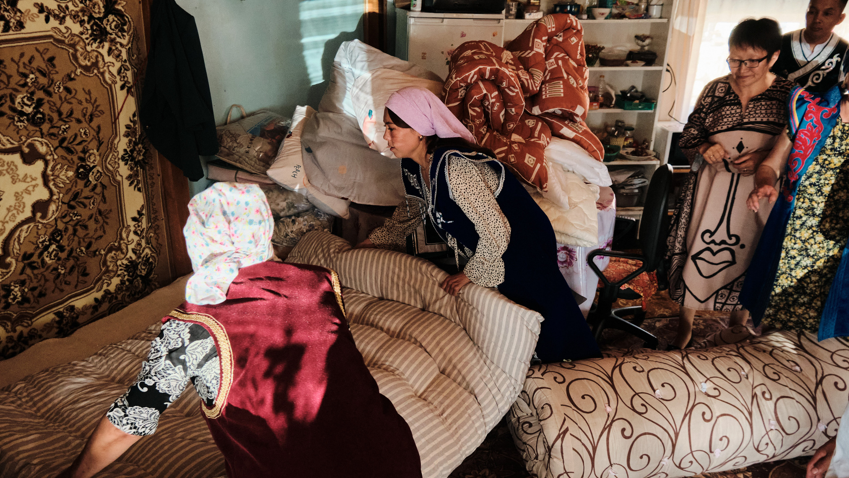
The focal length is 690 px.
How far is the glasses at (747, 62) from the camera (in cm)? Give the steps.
Edges: (726, 61), (767, 59)
Physical span ≈ 17.4 cm
Span in pixels = √((767 − 726)² + (61 − 59)²) = 41 px
Depth = focal length × physical span / span in pixels = 690 × 17.4 / 41 = 292.8 cm
